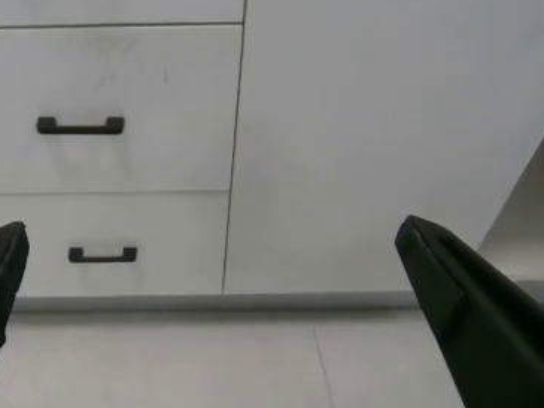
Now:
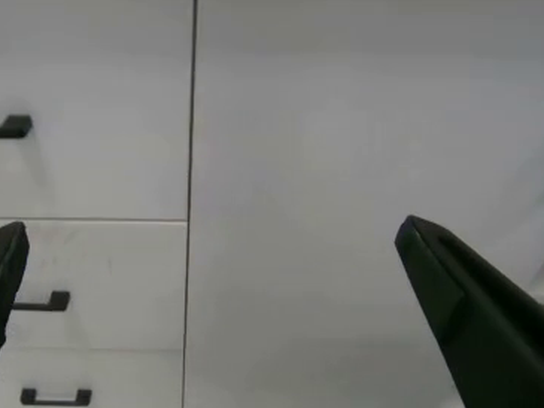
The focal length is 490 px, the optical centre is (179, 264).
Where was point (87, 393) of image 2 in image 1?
[132, 251]
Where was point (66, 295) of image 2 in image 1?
[121, 121]
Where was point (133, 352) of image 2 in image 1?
[180, 195]
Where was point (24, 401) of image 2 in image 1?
[72, 259]
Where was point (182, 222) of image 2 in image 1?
[235, 22]
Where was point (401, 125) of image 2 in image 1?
out of view
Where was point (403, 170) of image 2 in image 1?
out of view
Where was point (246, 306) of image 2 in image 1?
[291, 129]
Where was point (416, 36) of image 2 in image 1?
out of view
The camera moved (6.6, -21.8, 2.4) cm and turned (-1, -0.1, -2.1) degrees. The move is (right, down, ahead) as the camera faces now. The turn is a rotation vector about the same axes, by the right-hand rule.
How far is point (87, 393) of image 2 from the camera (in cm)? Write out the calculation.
Match in image 1: (132, 251)
Lens distortion: small
With the camera's turn undone = (132, 251) rotated by (1, 0.1, 2.1) degrees = (133, 241)
Parallax in y = 241 - 393 = -152 px
Pixels from centre = 241 - 264 = -23 px
Depth = (focal length * move down - pixels from centre * move ahead) / parallax = (490 * (-21.8) - (-23) * 2.4) / (-152) = (-10682 - (-55.2)) / (-152) = -10626.8 / (-152) = 69.9 cm
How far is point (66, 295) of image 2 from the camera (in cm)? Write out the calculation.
Match in image 1: (121, 121)
Lens distortion: small
With the camera's turn undone = (121, 121) rotated by (1, 0.1, 2.1) degrees = (127, 110)
Parallax in y = 110 - 295 = -185 px
Pixels from centre = 110 - 264 = -154 px
Depth = (focal length * move down - pixels from centre * move ahead) / parallax = (490 * (-21.8) - (-154) * 2.4) / (-185) = (-10682 - (-369.6)) / (-185) = -10312.4 / (-185) = 55.7 cm
